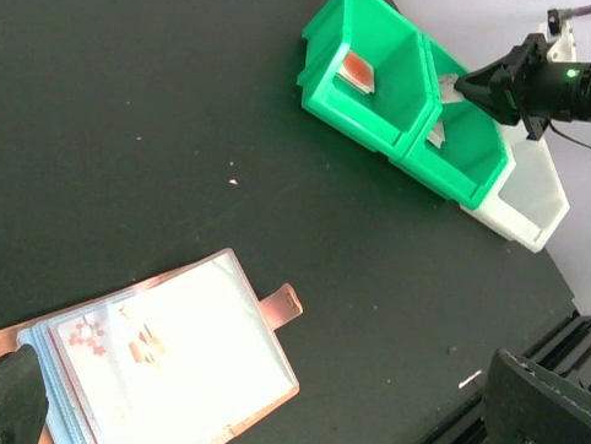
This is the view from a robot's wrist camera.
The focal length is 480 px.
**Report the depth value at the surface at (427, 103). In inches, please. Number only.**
19.2

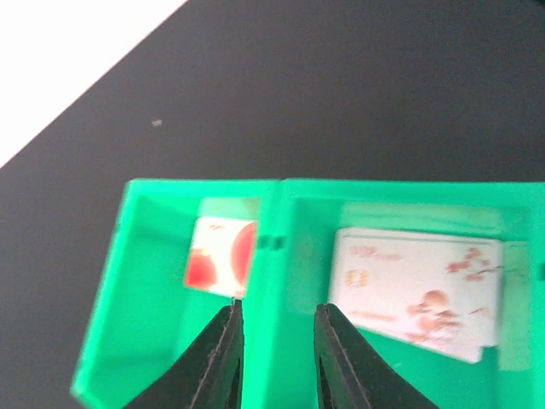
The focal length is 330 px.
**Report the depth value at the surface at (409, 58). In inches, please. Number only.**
10.1

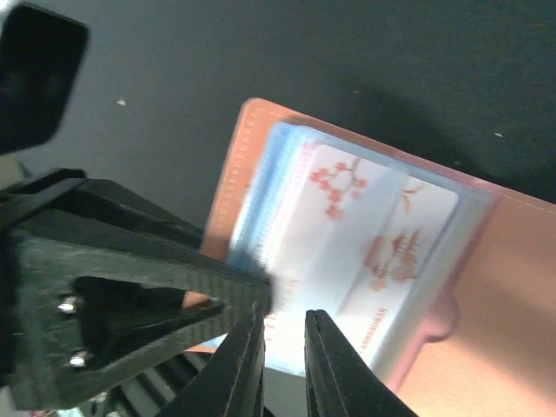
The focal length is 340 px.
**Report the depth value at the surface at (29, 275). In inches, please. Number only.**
3.9

